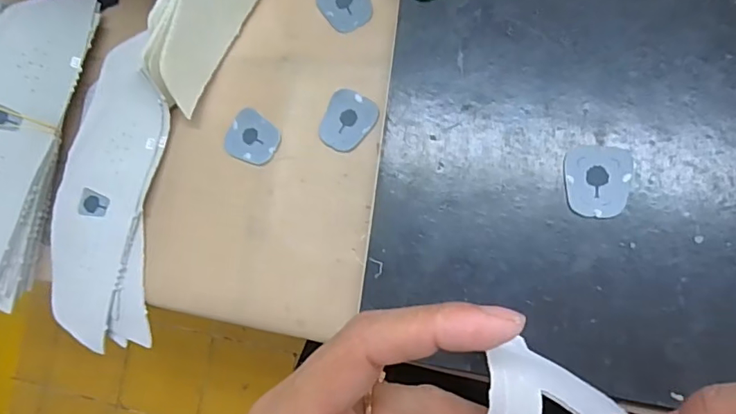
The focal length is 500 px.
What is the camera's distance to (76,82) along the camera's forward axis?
13.67 inches

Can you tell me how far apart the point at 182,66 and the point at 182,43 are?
0.56 inches

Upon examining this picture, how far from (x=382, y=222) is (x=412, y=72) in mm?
92

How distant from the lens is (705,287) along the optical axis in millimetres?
255

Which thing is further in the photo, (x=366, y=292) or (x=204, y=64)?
(x=204, y=64)

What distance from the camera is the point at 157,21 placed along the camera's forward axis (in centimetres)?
31.3

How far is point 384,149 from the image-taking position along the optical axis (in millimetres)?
298

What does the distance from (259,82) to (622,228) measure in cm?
24.1

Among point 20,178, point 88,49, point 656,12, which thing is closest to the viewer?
point 656,12

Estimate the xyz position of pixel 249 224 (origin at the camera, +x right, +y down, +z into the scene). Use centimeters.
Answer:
(-7.9, 1.2, 33.0)

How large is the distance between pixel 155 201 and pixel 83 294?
8.0 cm

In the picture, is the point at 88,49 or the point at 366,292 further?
the point at 88,49

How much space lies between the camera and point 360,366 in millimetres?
135

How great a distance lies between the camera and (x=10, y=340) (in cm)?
115.0

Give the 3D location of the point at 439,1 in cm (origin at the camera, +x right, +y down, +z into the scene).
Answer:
(4.3, -12.4, 30.1)

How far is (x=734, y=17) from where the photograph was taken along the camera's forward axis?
0.879ft

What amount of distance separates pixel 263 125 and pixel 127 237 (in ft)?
0.388

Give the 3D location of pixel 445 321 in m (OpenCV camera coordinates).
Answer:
(0.021, 0.031, 0.133)

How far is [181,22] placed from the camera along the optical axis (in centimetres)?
31.2

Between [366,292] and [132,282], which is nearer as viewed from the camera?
[366,292]

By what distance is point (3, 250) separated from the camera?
0.323 meters

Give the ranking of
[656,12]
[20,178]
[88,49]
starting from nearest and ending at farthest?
[656,12], [20,178], [88,49]

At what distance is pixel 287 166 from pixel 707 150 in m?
0.241
